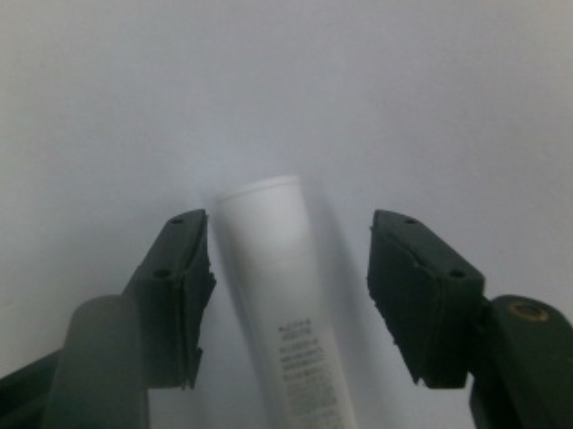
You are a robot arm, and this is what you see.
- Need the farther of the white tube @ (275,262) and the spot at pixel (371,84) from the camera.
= spot at pixel (371,84)
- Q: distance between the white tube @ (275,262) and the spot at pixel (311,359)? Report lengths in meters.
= 0.02
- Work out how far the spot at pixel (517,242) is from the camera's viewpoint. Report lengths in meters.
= 0.14
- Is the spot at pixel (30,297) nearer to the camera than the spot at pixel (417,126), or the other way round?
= spot at pixel (30,297)
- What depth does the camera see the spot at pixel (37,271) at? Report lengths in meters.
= 0.11
